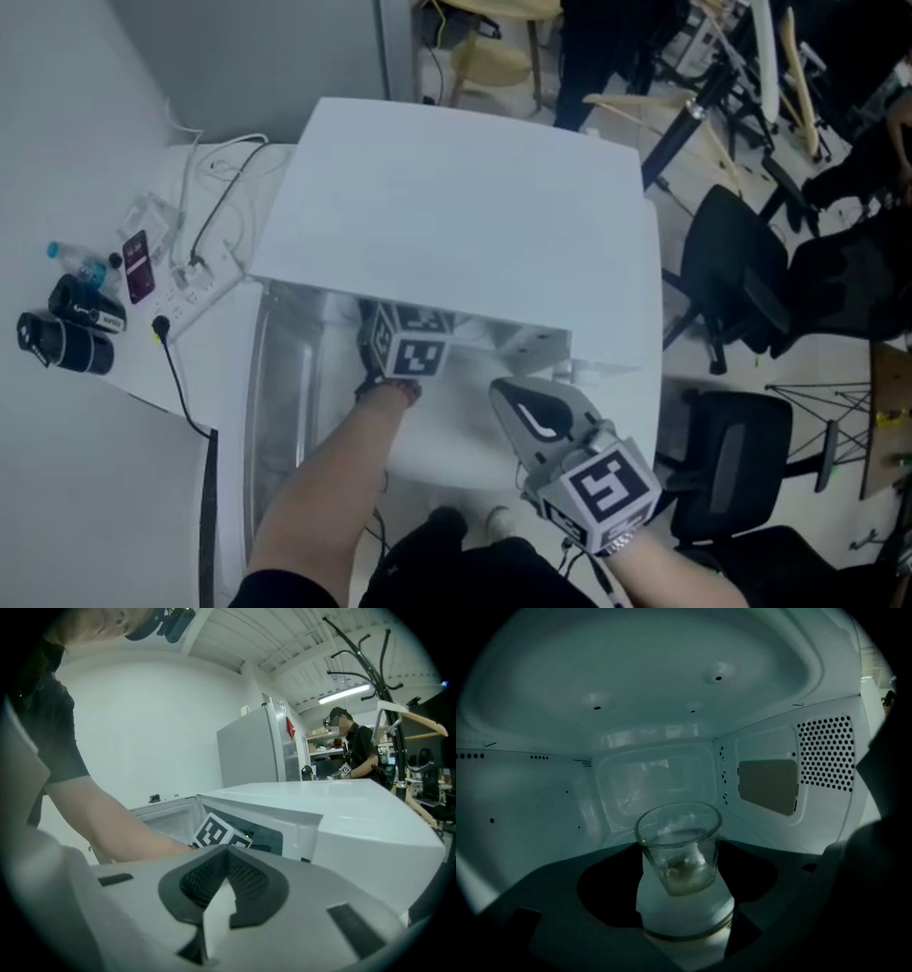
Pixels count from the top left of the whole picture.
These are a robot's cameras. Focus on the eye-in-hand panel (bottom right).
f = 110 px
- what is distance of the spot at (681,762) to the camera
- approx. 10.0 in
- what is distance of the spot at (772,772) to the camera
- approx. 4.9 in
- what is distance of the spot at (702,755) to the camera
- approx. 10.3 in
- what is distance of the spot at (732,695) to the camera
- approx. 3.9 in
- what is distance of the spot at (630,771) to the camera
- approx. 9.0 in
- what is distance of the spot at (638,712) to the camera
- approx. 4.5 in
